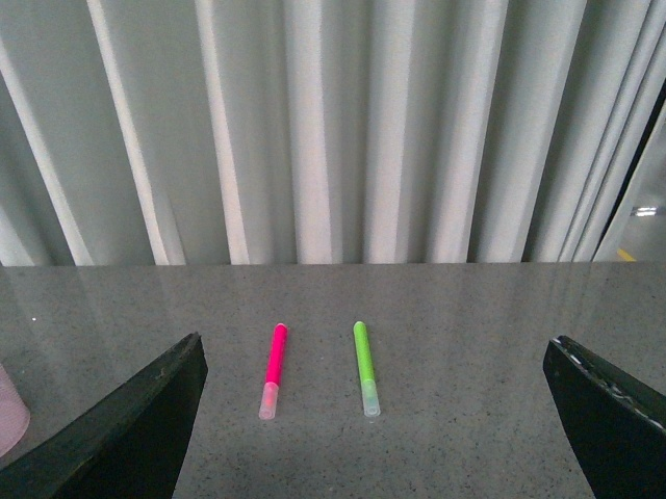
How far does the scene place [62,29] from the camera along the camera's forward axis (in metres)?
0.530

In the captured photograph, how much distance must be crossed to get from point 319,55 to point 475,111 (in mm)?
215

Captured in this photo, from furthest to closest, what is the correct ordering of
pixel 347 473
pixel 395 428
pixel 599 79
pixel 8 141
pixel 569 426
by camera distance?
pixel 8 141 > pixel 599 79 > pixel 395 428 > pixel 347 473 > pixel 569 426

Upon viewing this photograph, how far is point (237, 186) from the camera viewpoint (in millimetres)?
607

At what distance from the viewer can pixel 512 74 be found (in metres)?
0.552

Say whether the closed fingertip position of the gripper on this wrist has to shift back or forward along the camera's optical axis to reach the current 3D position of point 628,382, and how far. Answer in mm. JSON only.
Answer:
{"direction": "back", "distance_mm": 22}

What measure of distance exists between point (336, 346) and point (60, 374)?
1.046ft

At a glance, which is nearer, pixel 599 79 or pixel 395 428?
pixel 395 428

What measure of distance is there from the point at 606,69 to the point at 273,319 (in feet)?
1.745

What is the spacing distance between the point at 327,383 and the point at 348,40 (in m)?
0.434

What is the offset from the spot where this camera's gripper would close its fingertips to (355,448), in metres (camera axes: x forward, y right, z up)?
(0.279, 0.012, -0.156)

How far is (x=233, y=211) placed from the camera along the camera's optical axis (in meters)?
0.633

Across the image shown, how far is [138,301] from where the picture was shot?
59.3 centimetres

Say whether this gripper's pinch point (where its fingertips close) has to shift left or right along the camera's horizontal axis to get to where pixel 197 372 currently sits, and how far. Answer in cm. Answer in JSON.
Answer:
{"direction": "left", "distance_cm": 4.0}

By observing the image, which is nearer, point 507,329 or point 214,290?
point 507,329

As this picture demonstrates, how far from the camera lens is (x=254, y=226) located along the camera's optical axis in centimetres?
65.9

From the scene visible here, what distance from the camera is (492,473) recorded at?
355 mm

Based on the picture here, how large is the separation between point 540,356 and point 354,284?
268 millimetres

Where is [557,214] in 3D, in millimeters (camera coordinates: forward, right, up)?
(637, 346, 62)

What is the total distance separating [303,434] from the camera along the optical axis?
394 millimetres

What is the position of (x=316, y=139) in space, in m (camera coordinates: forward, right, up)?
(0.578, -0.023, 0.160)

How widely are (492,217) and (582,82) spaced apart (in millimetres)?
217

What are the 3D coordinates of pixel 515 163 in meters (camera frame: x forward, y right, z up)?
(0.593, 0.262, 0.131)

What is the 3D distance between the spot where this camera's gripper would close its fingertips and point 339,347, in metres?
0.409

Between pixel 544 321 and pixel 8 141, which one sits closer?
pixel 544 321

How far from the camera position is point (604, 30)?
1.659 feet

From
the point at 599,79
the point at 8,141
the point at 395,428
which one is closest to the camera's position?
the point at 395,428
